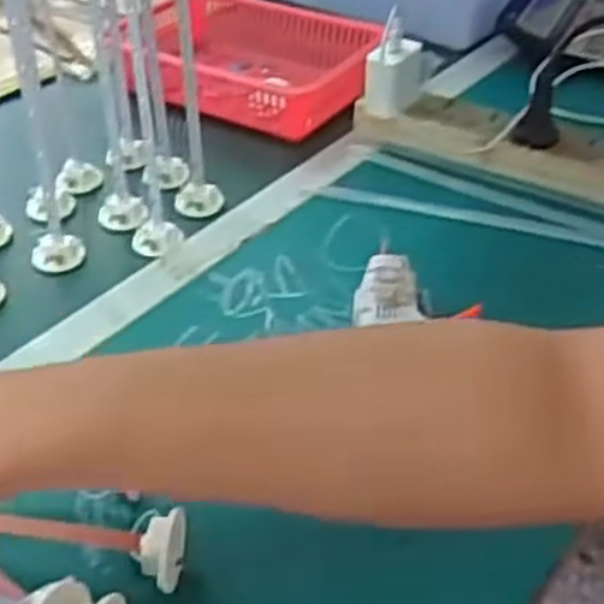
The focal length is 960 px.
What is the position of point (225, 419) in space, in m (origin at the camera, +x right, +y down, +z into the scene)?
(-0.028, 0.042, 0.353)

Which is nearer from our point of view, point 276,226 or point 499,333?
point 499,333

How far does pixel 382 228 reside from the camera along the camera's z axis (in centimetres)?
73.0

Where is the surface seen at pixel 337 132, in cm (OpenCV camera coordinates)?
(3.2, -15.0, 85.0)

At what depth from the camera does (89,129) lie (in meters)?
0.909

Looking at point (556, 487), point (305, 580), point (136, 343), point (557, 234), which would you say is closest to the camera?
point (556, 487)

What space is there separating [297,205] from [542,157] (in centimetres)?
19.3

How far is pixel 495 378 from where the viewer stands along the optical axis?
1.291ft

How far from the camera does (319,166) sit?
0.809 m

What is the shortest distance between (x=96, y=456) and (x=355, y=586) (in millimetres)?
197

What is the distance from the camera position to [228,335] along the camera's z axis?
2.107ft

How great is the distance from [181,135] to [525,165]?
33.2 centimetres

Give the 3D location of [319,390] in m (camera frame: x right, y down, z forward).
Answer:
(0.006, 0.033, 0.367)

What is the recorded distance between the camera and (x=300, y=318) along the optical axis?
65.0cm

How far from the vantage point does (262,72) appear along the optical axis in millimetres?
993

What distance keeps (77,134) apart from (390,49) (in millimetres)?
321

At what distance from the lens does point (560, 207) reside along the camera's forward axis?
2.422 feet

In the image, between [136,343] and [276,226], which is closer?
[136,343]

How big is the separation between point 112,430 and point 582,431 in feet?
0.625

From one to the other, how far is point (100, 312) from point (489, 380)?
340mm

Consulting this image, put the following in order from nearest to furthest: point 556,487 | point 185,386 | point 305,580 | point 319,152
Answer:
1. point 185,386
2. point 556,487
3. point 305,580
4. point 319,152

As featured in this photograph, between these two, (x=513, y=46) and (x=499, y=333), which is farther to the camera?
(x=513, y=46)

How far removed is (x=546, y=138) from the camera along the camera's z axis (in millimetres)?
769
